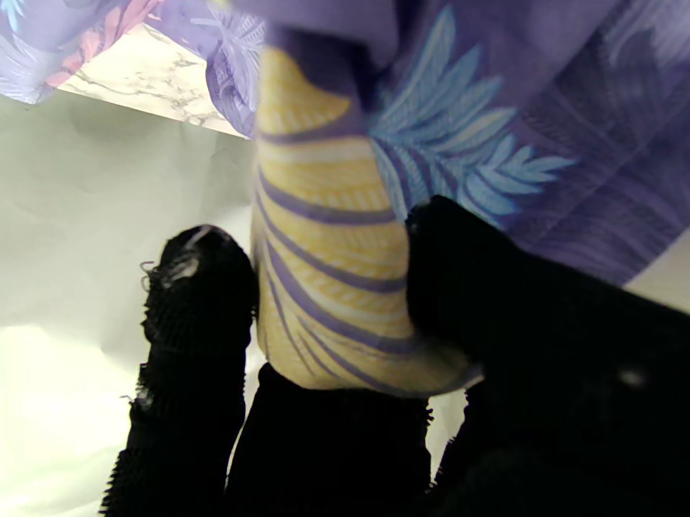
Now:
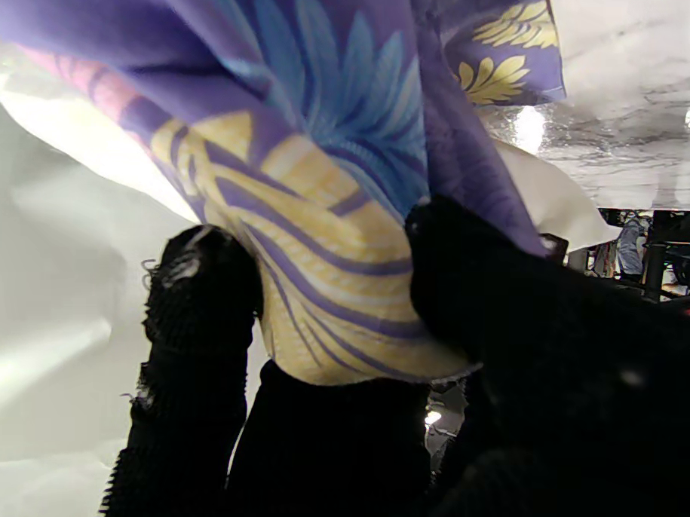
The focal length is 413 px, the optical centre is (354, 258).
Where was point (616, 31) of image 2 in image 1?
out of view
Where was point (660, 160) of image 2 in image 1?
out of view
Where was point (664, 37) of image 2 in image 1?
out of view
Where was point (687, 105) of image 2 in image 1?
out of view
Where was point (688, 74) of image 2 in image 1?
out of view
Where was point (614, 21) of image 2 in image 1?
out of view
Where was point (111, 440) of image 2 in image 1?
hidden
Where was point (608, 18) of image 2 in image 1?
out of view
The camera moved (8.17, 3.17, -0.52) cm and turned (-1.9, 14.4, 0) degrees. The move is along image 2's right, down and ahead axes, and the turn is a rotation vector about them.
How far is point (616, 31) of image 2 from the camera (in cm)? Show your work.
Same point in image 1: out of view, so can't triangulate
Estimated depth ≈ 23.7 cm
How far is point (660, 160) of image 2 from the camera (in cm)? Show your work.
Same point in image 1: out of view, so can't triangulate
Estimated depth ≈ 48.3 cm
